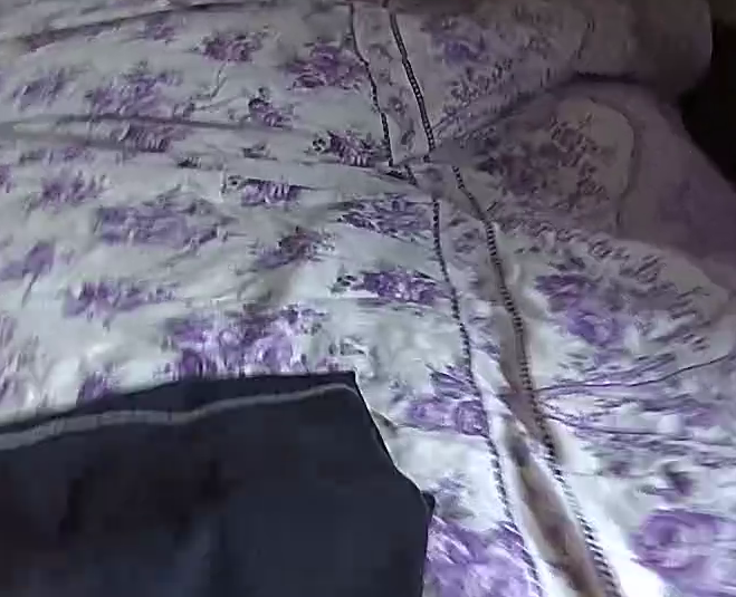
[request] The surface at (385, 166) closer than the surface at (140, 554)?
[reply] No.
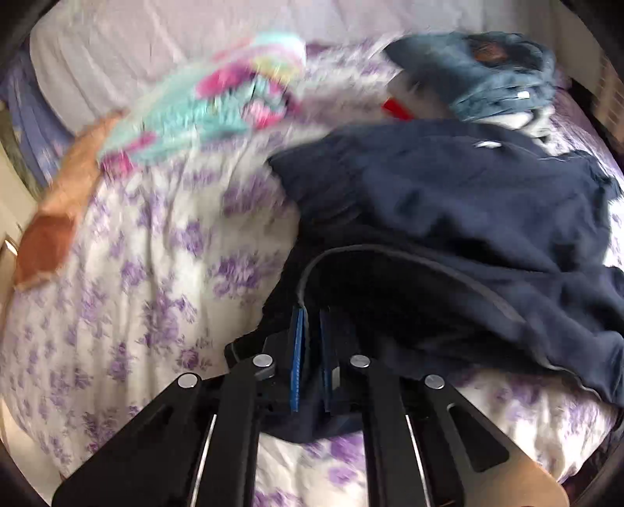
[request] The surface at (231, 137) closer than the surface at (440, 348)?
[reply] No.
